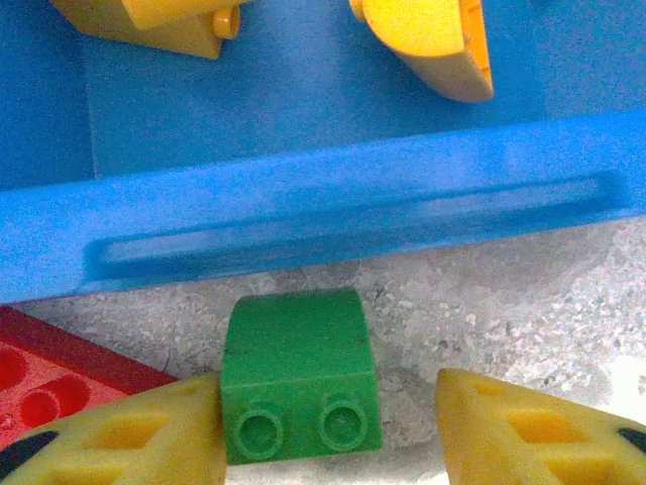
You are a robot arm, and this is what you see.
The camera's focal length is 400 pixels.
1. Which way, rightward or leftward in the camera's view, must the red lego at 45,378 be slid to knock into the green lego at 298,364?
rightward
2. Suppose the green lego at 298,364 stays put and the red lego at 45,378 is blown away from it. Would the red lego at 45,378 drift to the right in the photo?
no
